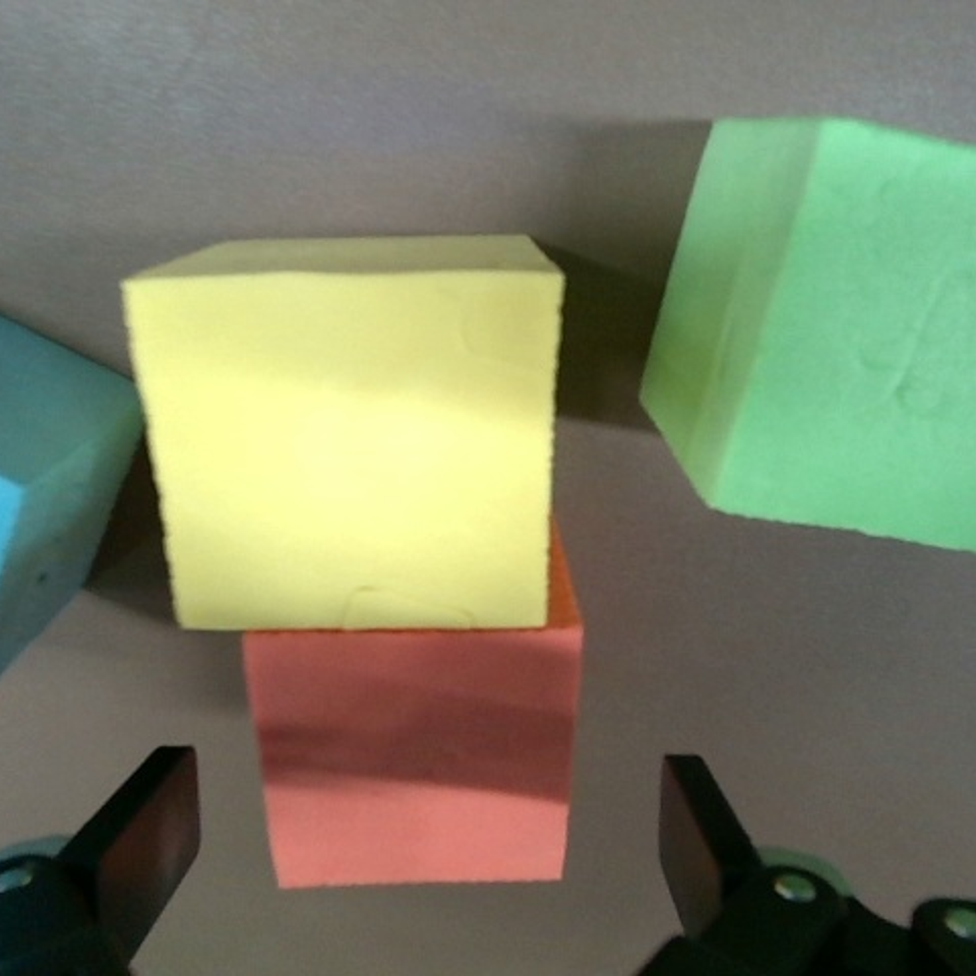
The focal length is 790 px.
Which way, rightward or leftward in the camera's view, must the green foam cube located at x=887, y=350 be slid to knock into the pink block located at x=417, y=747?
leftward
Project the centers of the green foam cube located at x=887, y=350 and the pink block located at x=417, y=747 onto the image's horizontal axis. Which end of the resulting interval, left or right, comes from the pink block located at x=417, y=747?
left
